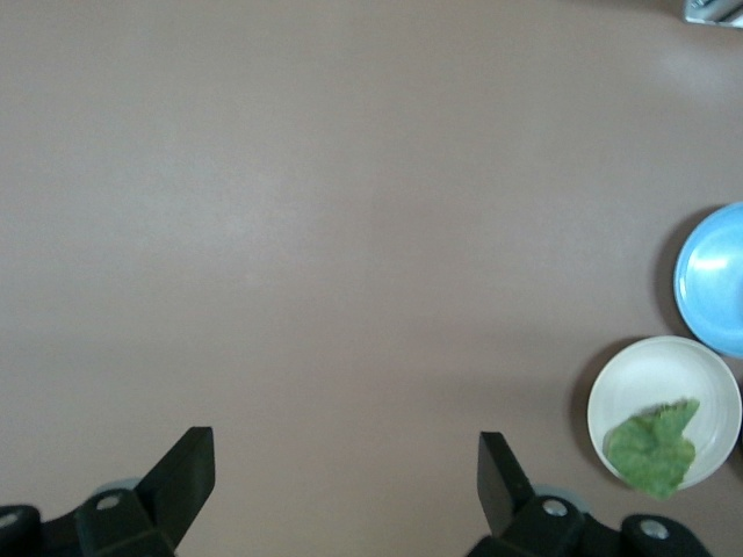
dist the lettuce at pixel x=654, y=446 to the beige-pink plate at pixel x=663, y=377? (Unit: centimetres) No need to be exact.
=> ~9 centimetres
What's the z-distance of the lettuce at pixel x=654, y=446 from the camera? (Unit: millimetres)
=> About 577 millimetres from the camera.
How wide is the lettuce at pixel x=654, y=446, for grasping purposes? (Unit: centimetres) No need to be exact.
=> Roughly 11 centimetres.
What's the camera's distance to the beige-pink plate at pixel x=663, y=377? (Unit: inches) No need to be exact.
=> Depth: 23 inches.
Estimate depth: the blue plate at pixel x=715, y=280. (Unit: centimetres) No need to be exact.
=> It's about 58 centimetres away.
